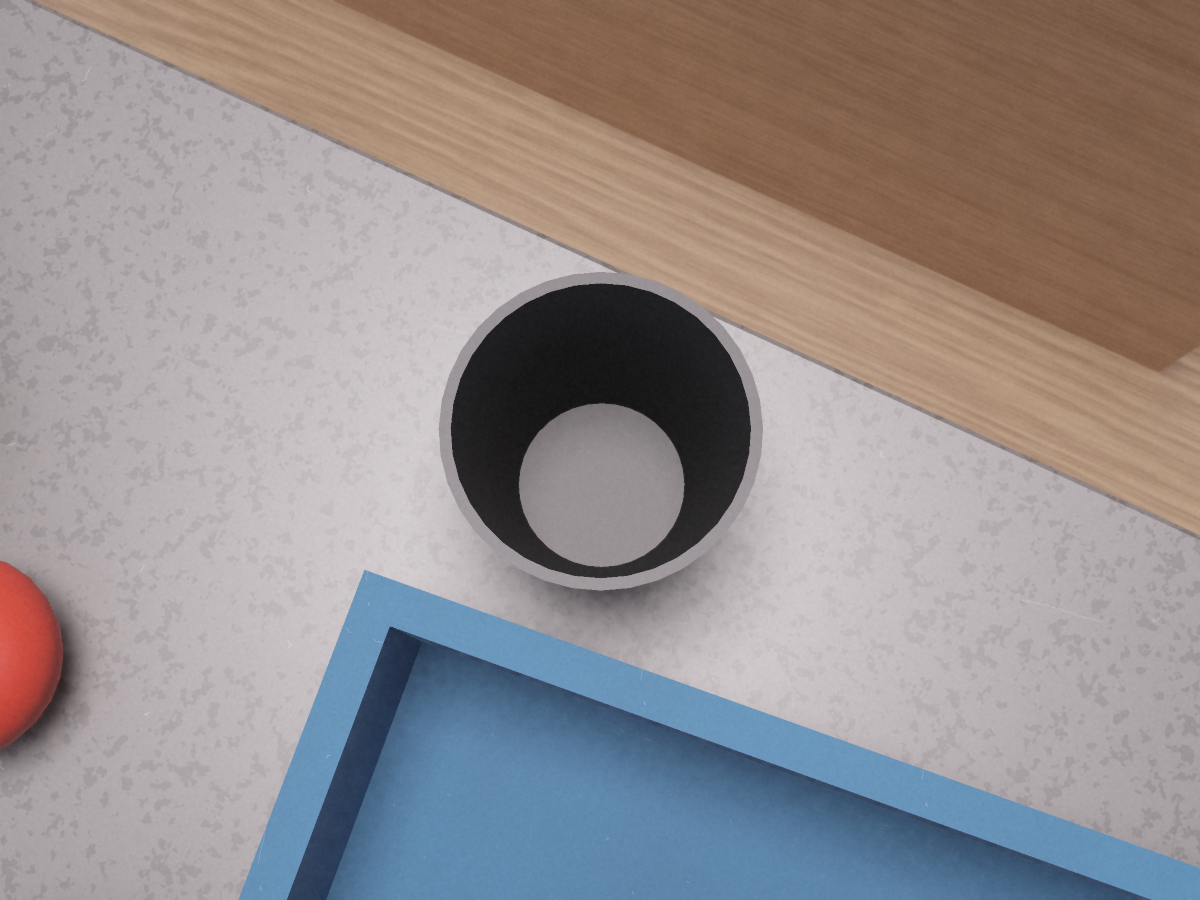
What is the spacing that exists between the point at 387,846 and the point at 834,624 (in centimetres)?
14.9

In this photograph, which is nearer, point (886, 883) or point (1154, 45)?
point (886, 883)

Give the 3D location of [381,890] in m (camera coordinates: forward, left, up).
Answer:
(0.458, 0.064, -0.129)

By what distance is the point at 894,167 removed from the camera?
1158mm

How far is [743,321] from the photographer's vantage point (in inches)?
51.58

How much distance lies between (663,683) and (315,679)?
0.13m

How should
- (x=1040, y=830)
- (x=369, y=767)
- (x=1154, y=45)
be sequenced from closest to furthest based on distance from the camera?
(x=1040, y=830) < (x=369, y=767) < (x=1154, y=45)

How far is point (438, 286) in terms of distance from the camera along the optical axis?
494mm

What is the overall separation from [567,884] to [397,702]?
7.3cm

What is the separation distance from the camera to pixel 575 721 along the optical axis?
18.38 inches

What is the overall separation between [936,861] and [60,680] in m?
0.27

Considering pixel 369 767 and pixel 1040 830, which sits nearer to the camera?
pixel 1040 830

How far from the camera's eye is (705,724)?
39.6cm

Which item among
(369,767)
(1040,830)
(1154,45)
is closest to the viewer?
(1040,830)

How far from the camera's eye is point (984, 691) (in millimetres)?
471

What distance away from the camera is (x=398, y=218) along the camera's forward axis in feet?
1.63

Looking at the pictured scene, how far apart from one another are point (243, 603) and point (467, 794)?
0.09 m

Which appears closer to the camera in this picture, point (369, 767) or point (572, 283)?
point (572, 283)

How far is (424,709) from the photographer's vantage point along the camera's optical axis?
468 mm

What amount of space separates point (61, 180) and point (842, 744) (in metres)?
0.30

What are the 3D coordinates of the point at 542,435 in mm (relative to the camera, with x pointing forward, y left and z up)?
(481, 18, 4)

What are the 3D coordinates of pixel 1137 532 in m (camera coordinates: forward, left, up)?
(0.479, -0.165, -0.025)

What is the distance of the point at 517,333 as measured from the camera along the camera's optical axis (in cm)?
40.8
